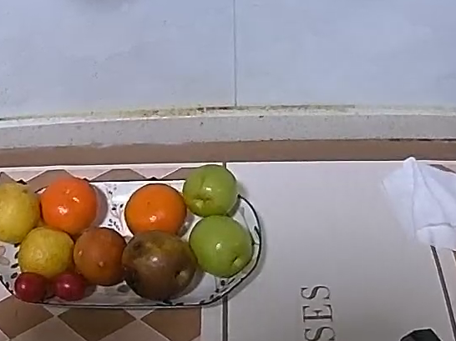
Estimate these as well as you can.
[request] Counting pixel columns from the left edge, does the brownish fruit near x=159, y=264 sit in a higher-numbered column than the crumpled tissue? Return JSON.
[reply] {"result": "no"}
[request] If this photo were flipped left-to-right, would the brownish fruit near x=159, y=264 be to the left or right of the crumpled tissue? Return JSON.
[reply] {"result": "right"}
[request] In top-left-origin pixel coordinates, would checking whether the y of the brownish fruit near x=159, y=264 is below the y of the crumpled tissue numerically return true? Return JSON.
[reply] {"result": "no"}
